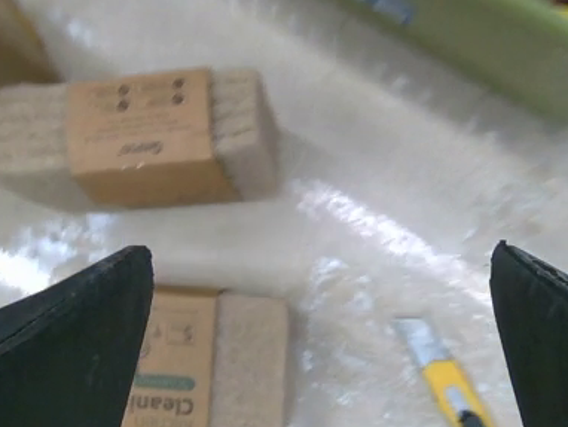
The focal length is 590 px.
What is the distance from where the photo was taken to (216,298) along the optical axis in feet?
1.142

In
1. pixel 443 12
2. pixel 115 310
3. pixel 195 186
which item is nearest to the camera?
pixel 115 310

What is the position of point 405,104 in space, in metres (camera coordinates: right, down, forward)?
(0.084, -0.075, 0.399)

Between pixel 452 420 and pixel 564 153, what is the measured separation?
7.56 inches

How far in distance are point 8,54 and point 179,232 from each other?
15.1 cm

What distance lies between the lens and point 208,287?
1.311 ft

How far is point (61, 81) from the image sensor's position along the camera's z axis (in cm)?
42.4

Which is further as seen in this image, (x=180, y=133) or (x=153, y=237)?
(x=153, y=237)

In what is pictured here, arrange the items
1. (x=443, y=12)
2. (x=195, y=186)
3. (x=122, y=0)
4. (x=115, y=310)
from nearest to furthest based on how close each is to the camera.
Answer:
(x=115, y=310), (x=443, y=12), (x=195, y=186), (x=122, y=0)

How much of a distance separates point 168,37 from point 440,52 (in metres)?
0.193

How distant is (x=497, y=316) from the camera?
5.63 inches

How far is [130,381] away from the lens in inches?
5.52

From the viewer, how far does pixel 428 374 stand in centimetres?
37.6

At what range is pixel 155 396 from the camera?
34.6cm

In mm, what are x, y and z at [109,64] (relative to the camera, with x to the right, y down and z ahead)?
(-124, -106, 421)

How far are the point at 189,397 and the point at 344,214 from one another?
0.494 ft

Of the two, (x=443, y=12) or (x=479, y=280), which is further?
(x=479, y=280)

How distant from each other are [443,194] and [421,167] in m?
0.024

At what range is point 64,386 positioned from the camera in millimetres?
105

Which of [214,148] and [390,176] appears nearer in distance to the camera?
[214,148]

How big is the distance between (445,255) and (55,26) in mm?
321

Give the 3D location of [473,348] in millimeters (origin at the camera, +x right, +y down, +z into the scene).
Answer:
(125, 89, 381)

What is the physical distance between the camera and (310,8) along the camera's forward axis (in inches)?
16.17
